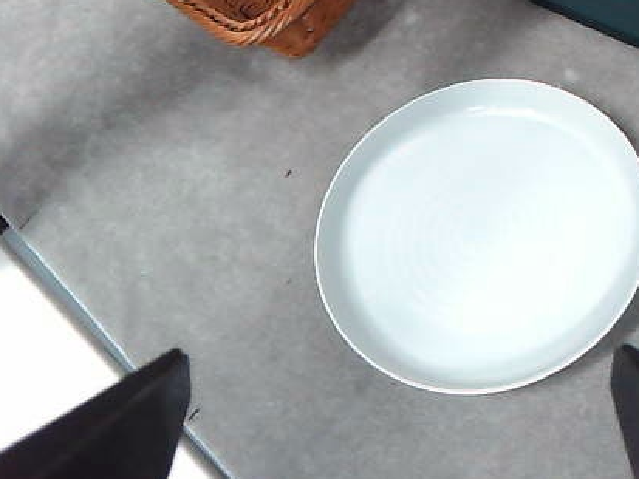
[INFO] the surface at (x=20, y=118) to the white plate seen at (x=375, y=298) straight line (cm): 37.3
[INFO] deeper of the surface at (x=362, y=167) and the surface at (x=543, y=326): surface at (x=362, y=167)
[INFO] est. distance the surface at (x=543, y=326) to the surface at (x=362, y=167) (cm): 14.6
[INFO] closest to lens, the surface at (x=443, y=39) or the white plate seen at (x=375, y=298): white plate seen at (x=375, y=298)
[INFO] closer one (the surface at (x=20, y=118), the surface at (x=546, y=121)): surface at (x=546, y=121)
[INFO] estimated depth of the surface at (x=200, y=363) (cm): 43.2
[INFO] the surface at (x=141, y=336) z-depth (cm): 45.8
